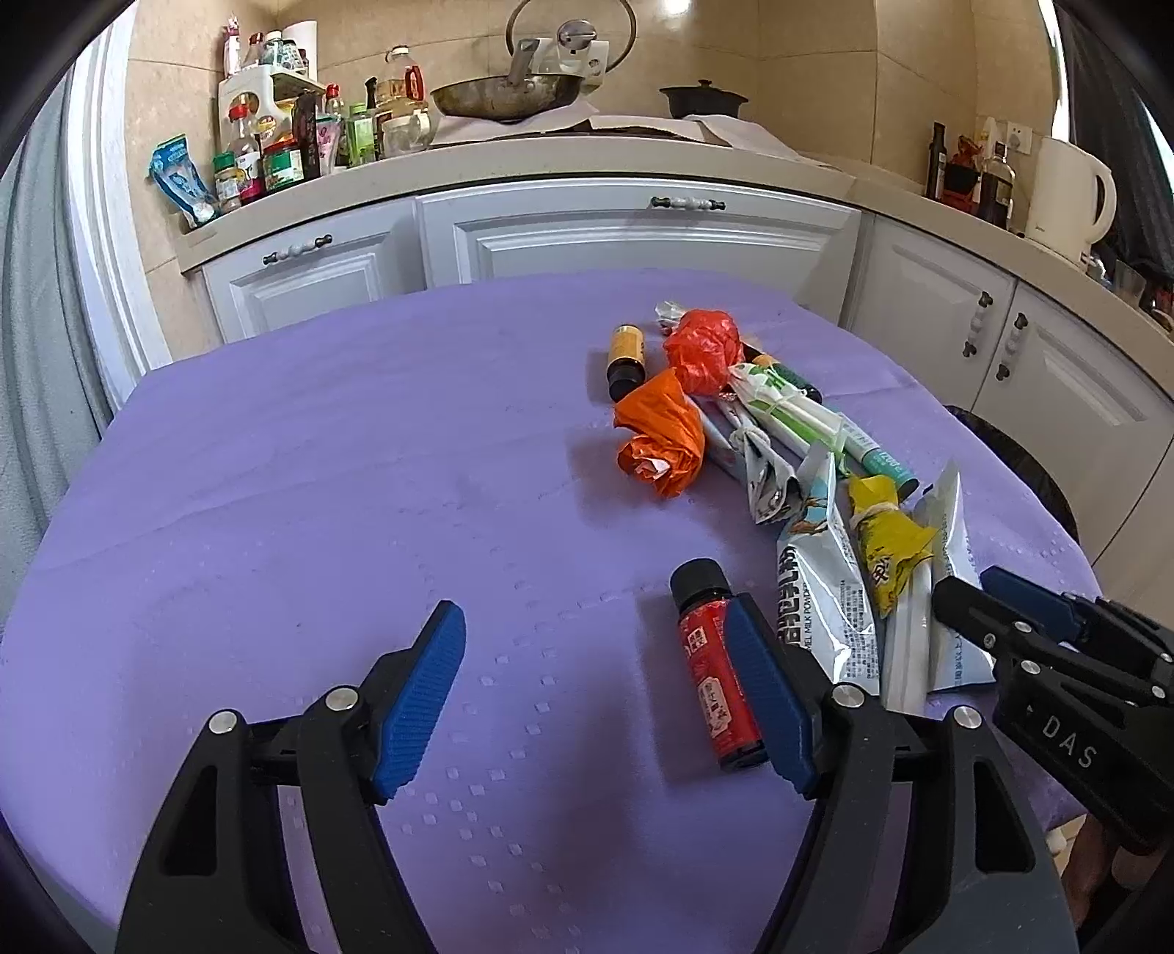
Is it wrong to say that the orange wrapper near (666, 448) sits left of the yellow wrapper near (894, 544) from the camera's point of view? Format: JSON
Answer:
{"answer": "no"}
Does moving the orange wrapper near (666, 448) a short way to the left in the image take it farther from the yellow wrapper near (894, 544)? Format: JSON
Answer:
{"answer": "yes"}
